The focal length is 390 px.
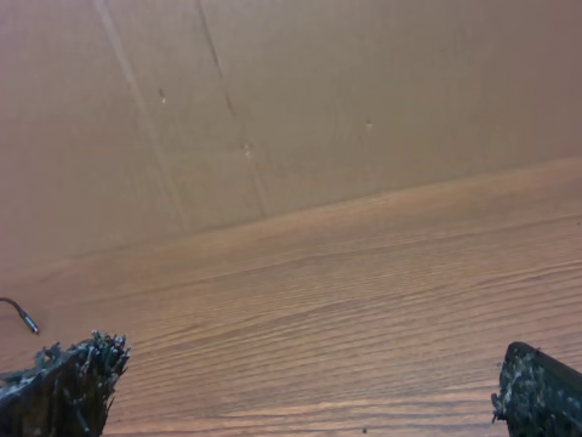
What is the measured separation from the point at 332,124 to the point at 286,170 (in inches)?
4.07

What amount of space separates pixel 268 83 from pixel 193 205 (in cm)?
24.3

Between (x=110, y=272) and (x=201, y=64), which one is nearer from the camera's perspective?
(x=201, y=64)

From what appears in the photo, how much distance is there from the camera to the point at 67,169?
68.1 cm

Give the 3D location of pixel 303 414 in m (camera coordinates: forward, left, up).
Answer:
(0.302, -0.010, -0.150)

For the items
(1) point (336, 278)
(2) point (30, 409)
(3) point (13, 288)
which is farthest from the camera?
(3) point (13, 288)

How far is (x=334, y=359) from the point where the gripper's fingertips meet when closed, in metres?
0.265

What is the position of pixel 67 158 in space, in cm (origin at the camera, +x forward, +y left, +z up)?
(67.2, 37.1, 10.0)

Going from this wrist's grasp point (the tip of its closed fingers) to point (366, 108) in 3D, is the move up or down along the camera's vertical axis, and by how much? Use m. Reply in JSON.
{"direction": "up", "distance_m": 0.195}

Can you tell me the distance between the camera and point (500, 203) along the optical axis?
492 millimetres

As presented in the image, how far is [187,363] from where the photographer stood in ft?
1.293

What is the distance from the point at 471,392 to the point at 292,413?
0.439ft

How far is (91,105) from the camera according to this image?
0.628 metres

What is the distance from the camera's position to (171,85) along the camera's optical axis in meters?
0.598

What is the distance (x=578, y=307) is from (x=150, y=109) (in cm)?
59.9

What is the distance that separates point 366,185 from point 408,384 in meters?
0.372

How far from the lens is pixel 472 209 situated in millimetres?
498

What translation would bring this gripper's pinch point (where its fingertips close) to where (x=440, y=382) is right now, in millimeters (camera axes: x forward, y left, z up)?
(196, -108, -90)

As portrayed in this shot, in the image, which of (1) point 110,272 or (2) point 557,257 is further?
(1) point 110,272

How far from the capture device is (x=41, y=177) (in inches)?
27.36

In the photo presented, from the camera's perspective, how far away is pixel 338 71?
55.5 centimetres

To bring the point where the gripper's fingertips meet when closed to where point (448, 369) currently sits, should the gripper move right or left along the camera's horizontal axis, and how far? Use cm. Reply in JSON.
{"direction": "right", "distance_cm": 11.7}

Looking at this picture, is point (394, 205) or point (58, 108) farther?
point (58, 108)

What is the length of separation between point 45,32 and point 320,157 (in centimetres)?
44.4

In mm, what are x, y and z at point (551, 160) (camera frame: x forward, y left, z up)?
(556, -384, 85)

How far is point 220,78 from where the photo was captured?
583mm

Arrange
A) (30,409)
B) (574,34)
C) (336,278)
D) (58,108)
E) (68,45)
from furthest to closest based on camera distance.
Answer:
(58,108) > (68,45) > (574,34) > (336,278) > (30,409)
